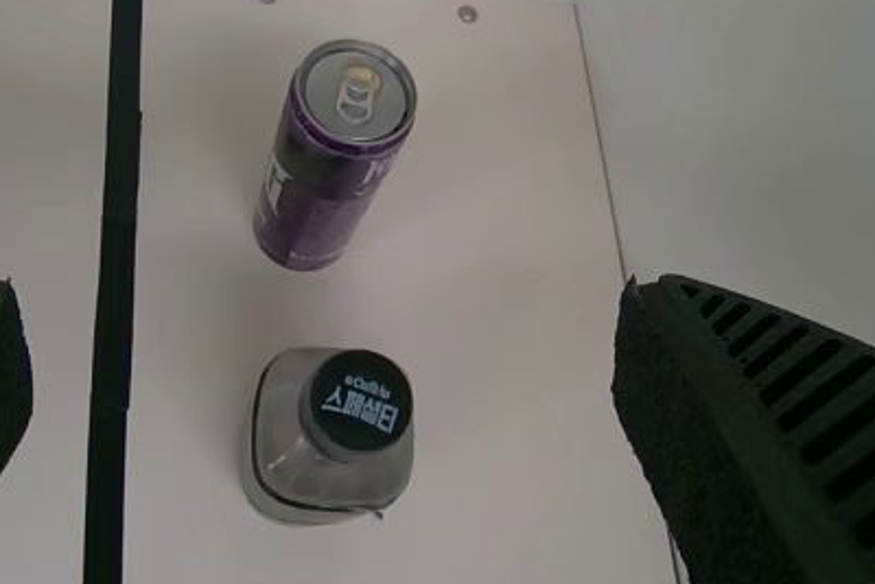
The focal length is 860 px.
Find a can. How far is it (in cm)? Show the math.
Position in the image: (351, 101)
Edges: (279, 130), (380, 181)
Size in the image = sqrt((380 - 279)**2 + (181 - 130)**2) = 113 px
Real size ~ 5.2 cm
Distance = focal length * real size / size in the image = 860 * 5.2 / 113 = 39.6 cm
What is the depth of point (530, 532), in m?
0.475
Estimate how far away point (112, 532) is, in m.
0.424
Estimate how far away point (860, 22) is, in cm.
38.2
